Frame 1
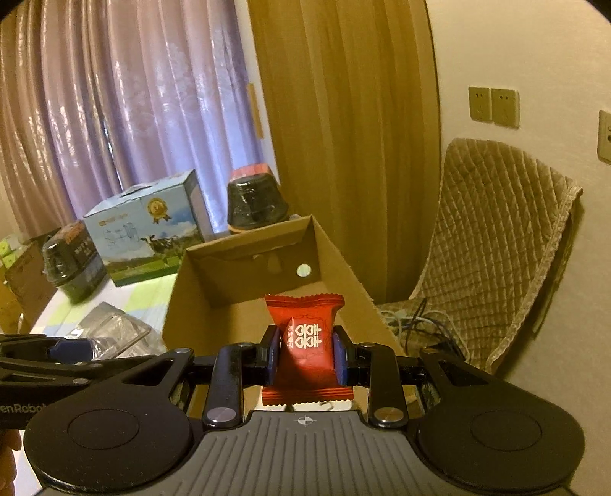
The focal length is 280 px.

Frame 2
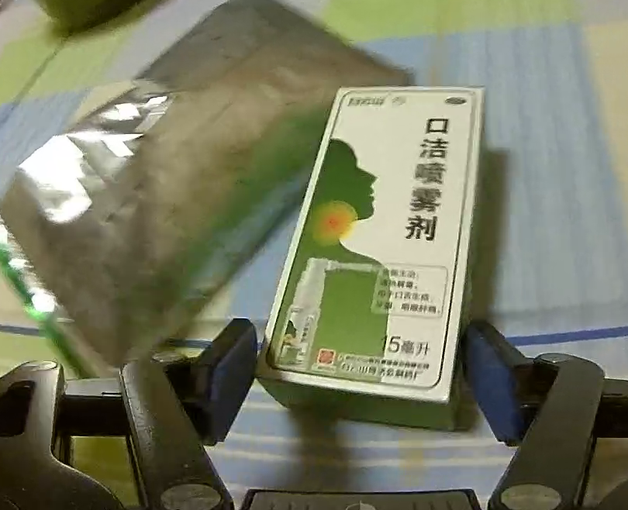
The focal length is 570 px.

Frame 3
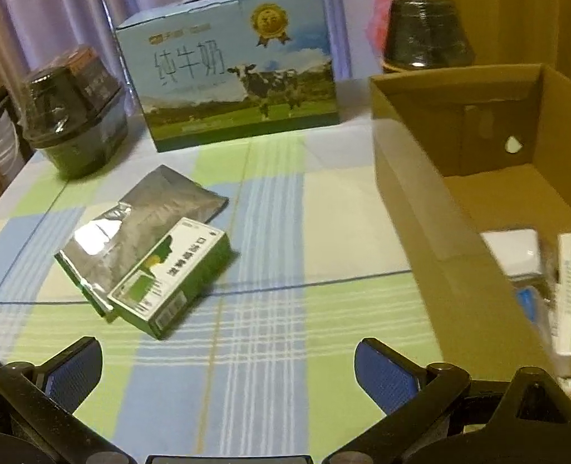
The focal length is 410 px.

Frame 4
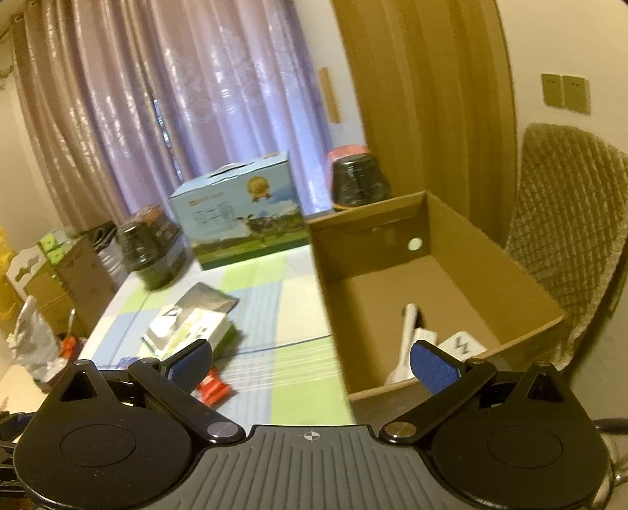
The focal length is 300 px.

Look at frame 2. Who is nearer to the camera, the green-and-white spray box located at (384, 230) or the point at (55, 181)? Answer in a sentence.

Comparing the green-and-white spray box located at (384, 230) with the point at (55, 181), the nearer to the camera is the green-and-white spray box located at (384, 230).

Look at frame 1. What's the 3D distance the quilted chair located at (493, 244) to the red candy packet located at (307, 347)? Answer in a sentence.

distance from the quilted chair located at (493, 244) to the red candy packet located at (307, 347) is roughly 61.2 centimeters

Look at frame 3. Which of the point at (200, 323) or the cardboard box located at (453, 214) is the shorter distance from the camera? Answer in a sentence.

Measured from the camera, the closer of the point at (200, 323) and the cardboard box located at (453, 214) is the cardboard box located at (453, 214).

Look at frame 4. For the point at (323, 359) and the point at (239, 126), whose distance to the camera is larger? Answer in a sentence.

Checking the point at (323, 359) against the point at (239, 126), the farther from the camera turns out to be the point at (239, 126).

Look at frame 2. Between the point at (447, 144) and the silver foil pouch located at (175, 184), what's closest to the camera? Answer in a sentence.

Of the point at (447, 144) and the silver foil pouch located at (175, 184), the lower depth value goes to the point at (447, 144).

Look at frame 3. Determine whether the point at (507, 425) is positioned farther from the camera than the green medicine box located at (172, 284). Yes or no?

no

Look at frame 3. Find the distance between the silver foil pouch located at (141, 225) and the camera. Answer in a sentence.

The depth at the silver foil pouch located at (141, 225) is 39.1 centimeters.

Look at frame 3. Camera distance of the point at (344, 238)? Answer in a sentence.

The point at (344, 238) sits 40.4 centimeters from the camera.

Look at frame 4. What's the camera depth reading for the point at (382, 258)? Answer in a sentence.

The z-distance from the camera to the point at (382, 258) is 53.1 centimeters.

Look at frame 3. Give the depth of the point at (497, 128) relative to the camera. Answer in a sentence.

From the lens, the point at (497, 128) is about 41.2 centimeters away.

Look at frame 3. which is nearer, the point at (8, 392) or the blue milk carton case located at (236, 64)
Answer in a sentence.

Between the point at (8, 392) and the blue milk carton case located at (236, 64), the one that comes first in depth is the point at (8, 392).

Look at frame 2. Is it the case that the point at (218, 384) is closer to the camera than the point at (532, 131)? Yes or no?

yes

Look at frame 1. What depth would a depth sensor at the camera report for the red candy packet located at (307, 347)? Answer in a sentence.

The estimated depth of the red candy packet located at (307, 347) from the camera is 12.9 centimeters.

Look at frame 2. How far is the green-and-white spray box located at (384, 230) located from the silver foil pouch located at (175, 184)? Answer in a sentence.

As the crow flies, the green-and-white spray box located at (384, 230) to the silver foil pouch located at (175, 184) is 8.3 centimeters.

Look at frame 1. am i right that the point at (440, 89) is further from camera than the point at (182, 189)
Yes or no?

yes

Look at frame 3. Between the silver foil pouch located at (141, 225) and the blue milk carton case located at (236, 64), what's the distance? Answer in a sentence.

A straight line from the silver foil pouch located at (141, 225) to the blue milk carton case located at (236, 64) would be 25.8 centimeters long.

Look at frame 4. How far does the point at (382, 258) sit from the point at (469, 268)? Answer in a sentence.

As the crow flies, the point at (469, 268) to the point at (382, 258) is 16.9 centimeters.

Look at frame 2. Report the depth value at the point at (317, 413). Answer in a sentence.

The camera is separated from the point at (317, 413) by 17.9 centimeters.

